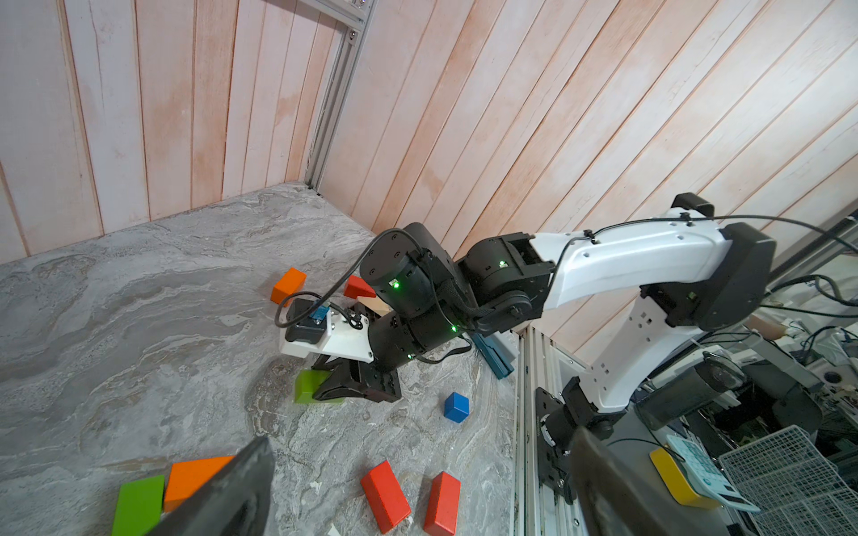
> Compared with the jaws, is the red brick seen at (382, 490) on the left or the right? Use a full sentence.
In the photo, the red brick seen at (382, 490) is found to the left of the gripper.
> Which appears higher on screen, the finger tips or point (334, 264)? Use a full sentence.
Point (334, 264) is higher in the picture.
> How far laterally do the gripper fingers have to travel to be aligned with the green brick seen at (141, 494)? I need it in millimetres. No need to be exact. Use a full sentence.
Compared with the fingertips, the green brick seen at (141, 494) sits off to the side by 237 mm left.
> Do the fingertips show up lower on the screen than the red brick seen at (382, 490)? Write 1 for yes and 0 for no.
0.
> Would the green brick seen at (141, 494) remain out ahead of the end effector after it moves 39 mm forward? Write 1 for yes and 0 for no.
1
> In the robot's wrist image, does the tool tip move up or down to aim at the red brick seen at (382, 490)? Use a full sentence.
In image space, the end effector points at the red brick seen at (382, 490) after moving down.
